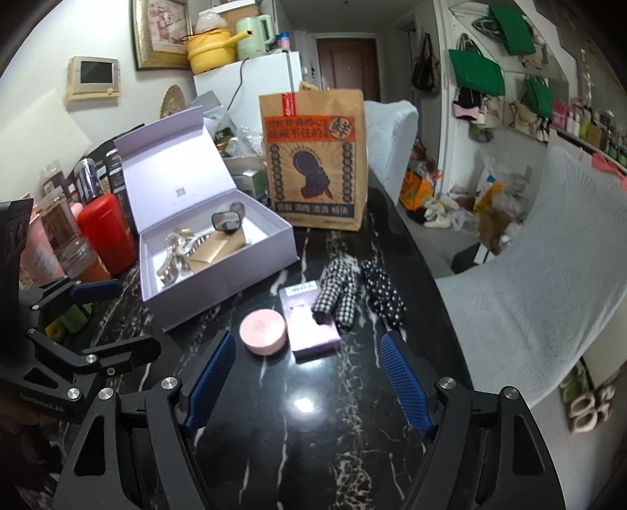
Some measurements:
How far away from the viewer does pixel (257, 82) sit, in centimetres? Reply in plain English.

That's 83.2 centimetres.

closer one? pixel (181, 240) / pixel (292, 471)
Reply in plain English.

It looks like pixel (292, 471) is nearer.

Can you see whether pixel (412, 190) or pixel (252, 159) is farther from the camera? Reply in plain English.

Pixel (412, 190) is further.

